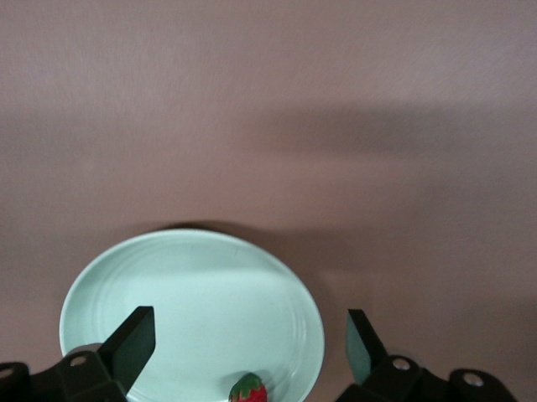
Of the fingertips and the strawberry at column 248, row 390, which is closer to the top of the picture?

the fingertips

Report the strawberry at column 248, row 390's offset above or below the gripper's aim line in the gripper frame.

down by 100mm

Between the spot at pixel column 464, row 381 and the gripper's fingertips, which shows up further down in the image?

the spot at pixel column 464, row 381

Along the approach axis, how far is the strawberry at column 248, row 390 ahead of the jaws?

~93mm

